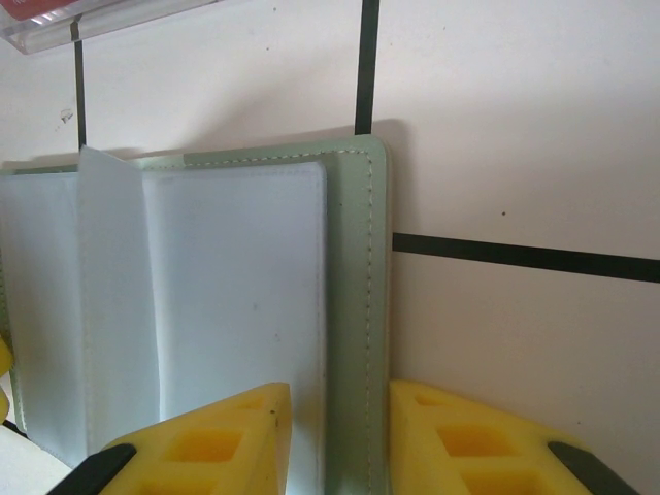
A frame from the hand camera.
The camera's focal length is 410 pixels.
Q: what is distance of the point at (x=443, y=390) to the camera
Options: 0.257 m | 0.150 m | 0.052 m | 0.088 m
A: 0.088 m
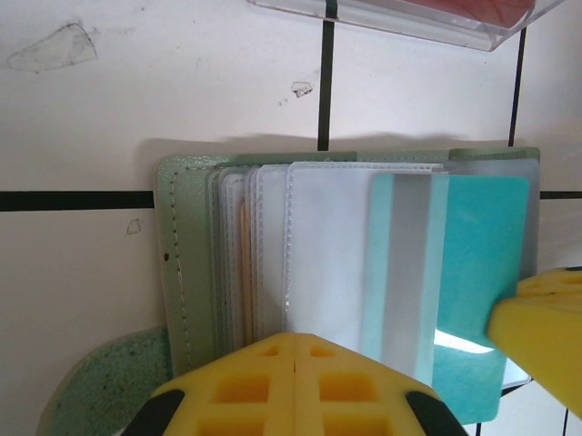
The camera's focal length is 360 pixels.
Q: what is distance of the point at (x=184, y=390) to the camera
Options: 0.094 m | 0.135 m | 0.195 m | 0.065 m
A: 0.065 m
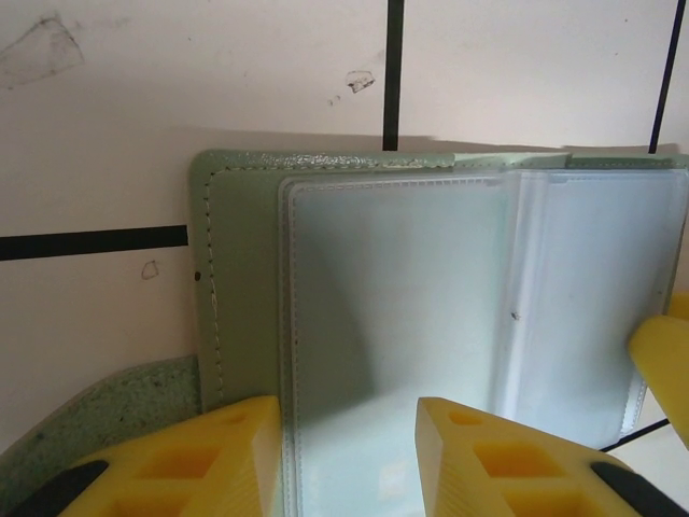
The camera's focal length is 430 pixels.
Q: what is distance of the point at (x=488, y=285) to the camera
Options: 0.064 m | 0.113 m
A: 0.113 m
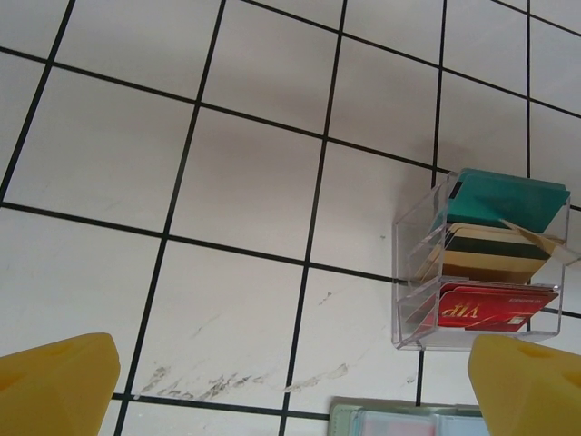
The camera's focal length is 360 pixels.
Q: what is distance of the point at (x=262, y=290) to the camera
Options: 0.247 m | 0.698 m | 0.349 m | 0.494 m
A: 0.247 m
